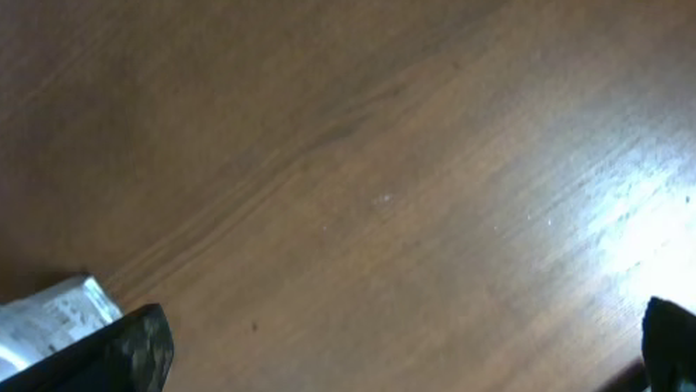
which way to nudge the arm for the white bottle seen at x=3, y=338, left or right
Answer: Left.
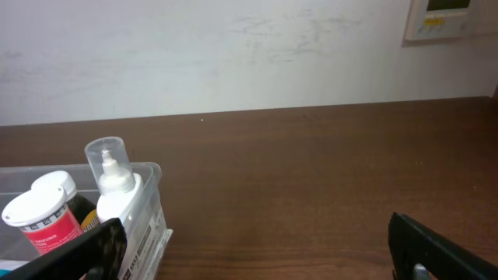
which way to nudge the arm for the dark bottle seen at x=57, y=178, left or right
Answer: Left.
